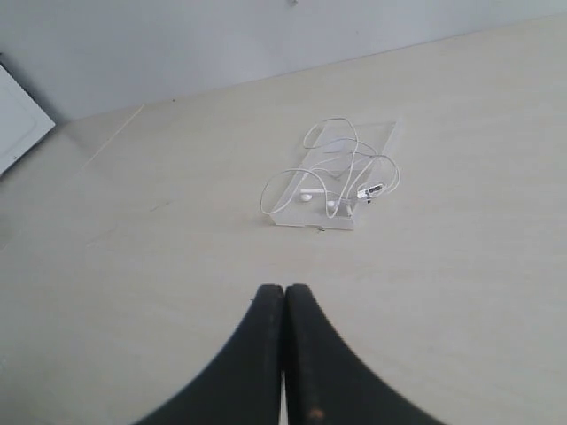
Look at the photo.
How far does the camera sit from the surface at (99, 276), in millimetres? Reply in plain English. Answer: The z-distance from the camera to the surface at (99, 276) is 609 mm.
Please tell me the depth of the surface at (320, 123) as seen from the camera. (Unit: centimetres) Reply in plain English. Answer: The camera sees the surface at (320, 123) at a depth of 64.8 cm.
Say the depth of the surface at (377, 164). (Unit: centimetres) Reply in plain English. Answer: The surface at (377, 164) sits 51.7 cm from the camera.
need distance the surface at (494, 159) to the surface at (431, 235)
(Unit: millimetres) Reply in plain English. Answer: Going straight from the surface at (494, 159) to the surface at (431, 235) covers 110 mm.
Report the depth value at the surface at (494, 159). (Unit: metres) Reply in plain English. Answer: In camera coordinates, the surface at (494, 159) has a depth of 0.444 m.
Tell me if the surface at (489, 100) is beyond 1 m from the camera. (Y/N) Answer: N.
